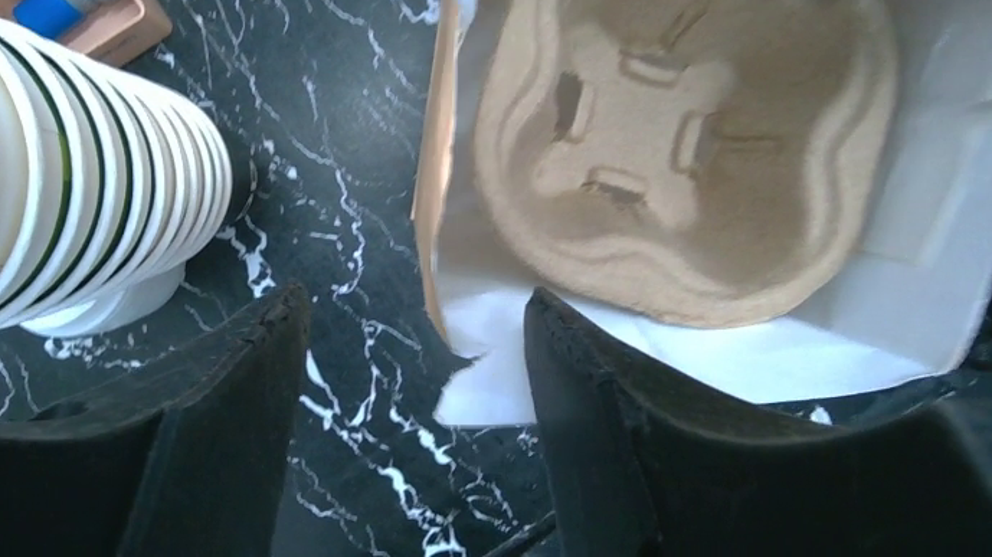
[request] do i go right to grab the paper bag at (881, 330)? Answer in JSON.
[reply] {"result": true}
